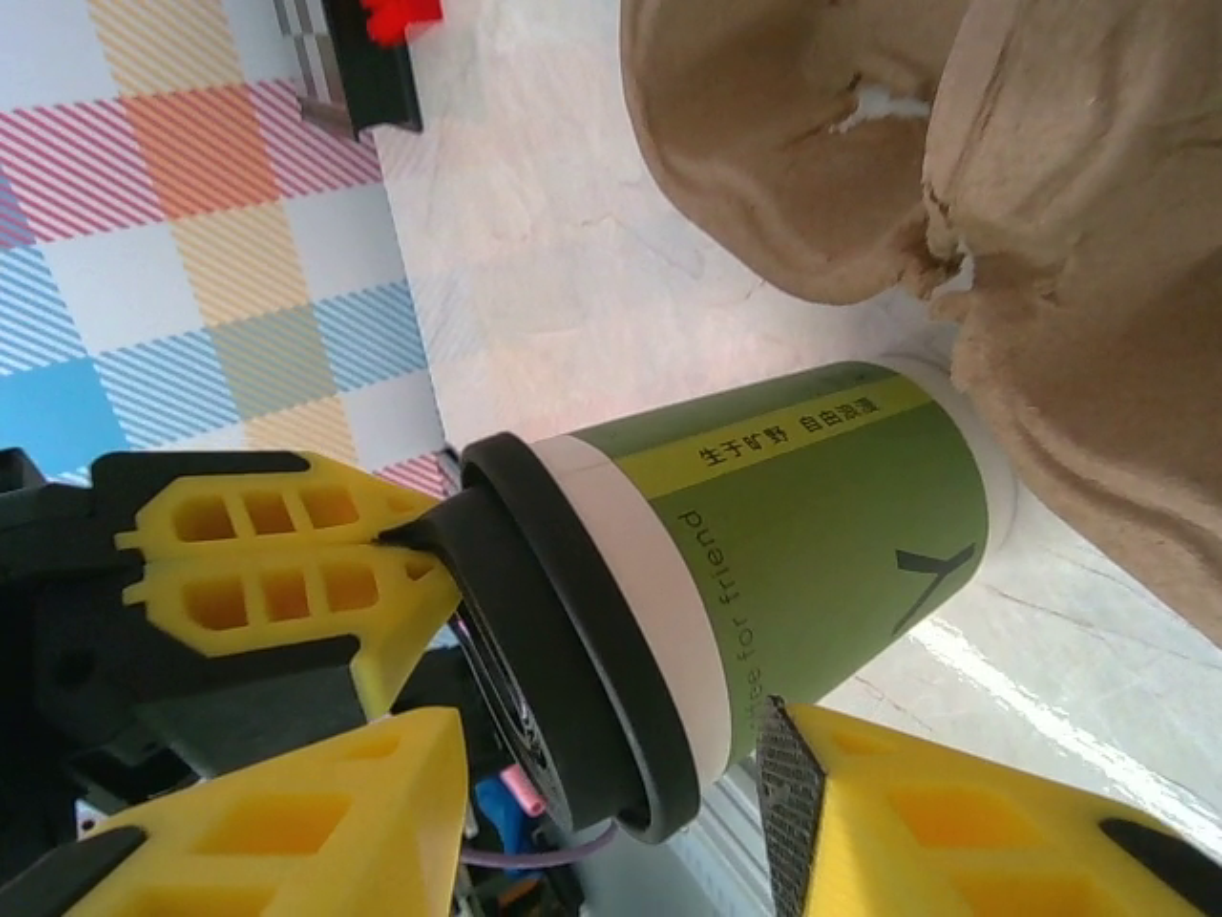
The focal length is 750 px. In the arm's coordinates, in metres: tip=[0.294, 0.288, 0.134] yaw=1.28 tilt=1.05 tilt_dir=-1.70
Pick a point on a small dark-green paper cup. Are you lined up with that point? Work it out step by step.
Small dark-green paper cup: pixel (802, 535)
Spot straight below the gripper: (1164, 454)
Offset right in the picture ≈ -0.026 m
Offset up in the picture ≈ -0.010 m
Picture right, in the arm's axes = (cos(yaw), sin(yaw)) = (cos(1.28), sin(1.28)) = (0.287, 0.958)
Picture up, in the arm's axes = (-sin(yaw), cos(yaw)) = (-0.958, 0.287)
Move = offset right · picture right + offset up · picture up = -0.026 · (0.287, 0.958) + (-0.010) · (-0.958, 0.287) = (0.002, -0.028) m
Goal = tip + move = (0.294, 0.288) + (0.002, -0.028) = (0.296, 0.260) m
Length of the move = √(0.002² + (-0.028)²) = 0.028 m
Lined up (within 0.02 m)? 0.028 ≥ 0.02, so no
